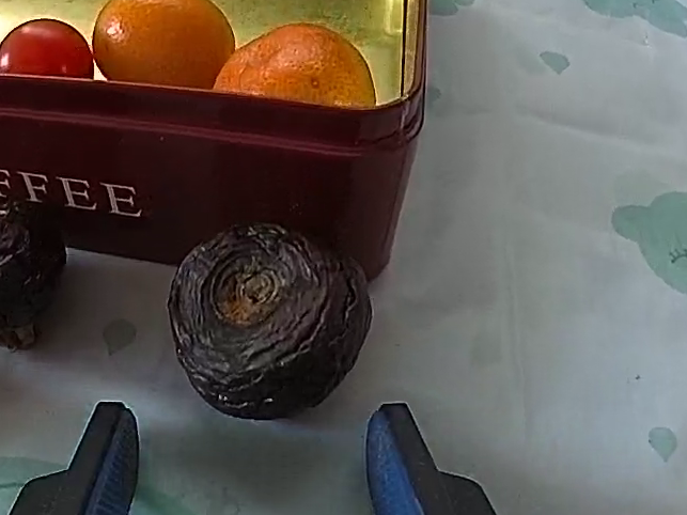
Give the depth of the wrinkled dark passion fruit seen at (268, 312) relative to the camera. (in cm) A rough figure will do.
Maybe 12 centimeters.

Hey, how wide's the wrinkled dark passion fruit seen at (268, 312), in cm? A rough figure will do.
I'd estimate 4 centimeters.

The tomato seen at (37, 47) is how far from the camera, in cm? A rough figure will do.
The depth is 17 centimeters.

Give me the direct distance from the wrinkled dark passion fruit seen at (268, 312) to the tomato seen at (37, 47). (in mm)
They're about 102 millimeters apart.

